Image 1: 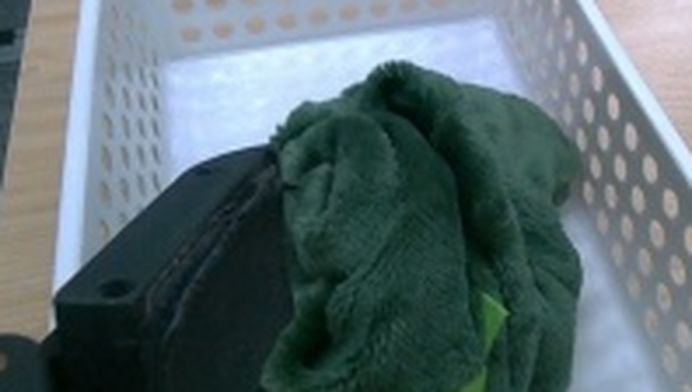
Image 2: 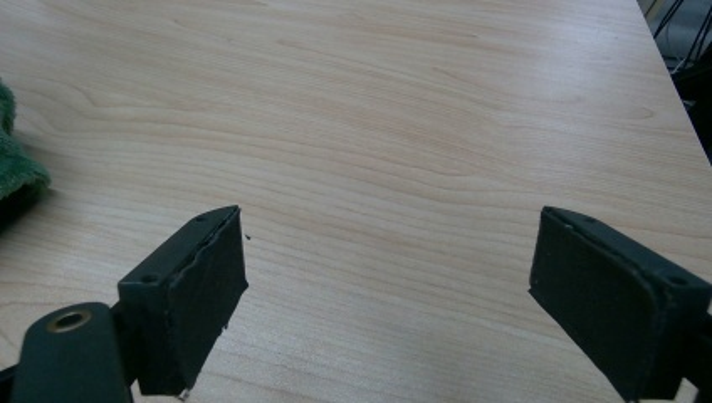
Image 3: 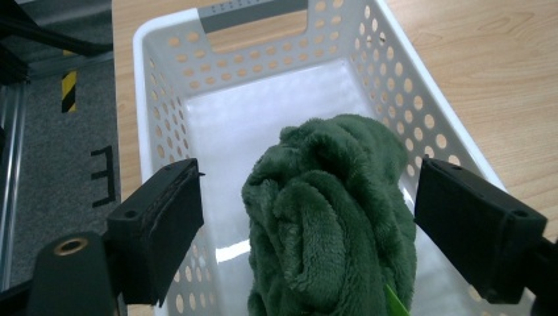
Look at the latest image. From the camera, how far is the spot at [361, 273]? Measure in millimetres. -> 108
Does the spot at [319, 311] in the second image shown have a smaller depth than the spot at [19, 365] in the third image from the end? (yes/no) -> no
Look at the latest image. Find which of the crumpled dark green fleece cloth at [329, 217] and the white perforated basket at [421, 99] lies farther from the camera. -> white perforated basket
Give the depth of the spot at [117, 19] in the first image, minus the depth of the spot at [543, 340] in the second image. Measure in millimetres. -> 156
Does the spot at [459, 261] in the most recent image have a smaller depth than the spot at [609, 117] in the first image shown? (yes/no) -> yes
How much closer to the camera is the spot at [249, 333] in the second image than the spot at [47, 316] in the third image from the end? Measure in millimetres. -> 149
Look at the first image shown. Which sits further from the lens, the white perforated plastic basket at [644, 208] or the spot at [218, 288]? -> white perforated plastic basket at [644, 208]
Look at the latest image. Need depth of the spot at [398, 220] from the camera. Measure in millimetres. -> 171
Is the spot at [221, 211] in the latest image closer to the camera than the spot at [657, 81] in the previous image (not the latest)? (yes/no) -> yes
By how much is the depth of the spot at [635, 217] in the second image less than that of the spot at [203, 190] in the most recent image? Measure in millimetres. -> 50
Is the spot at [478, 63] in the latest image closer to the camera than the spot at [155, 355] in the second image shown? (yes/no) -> no
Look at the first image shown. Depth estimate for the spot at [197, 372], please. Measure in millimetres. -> 76
